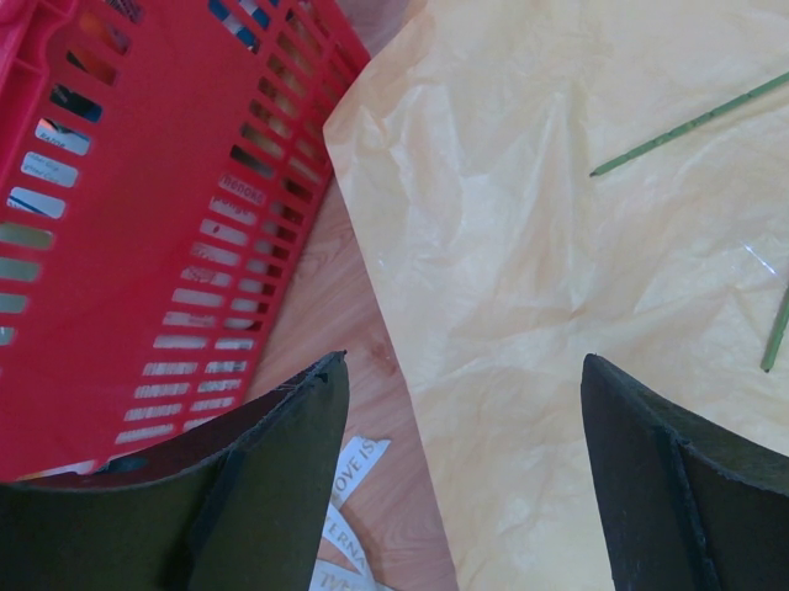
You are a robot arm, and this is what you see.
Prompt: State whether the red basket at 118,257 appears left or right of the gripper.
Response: Pretty sure it's left.

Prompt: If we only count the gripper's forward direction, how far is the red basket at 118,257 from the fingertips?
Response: It's 4.2in.

